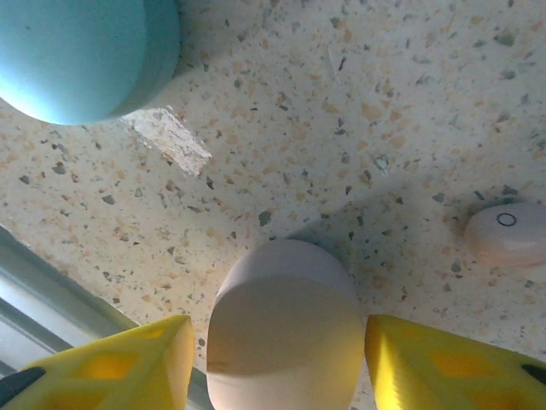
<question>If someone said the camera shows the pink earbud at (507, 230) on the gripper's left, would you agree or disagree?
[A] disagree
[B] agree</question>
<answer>[A]</answer>
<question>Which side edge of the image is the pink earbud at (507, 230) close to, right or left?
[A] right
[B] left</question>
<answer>[A]</answer>
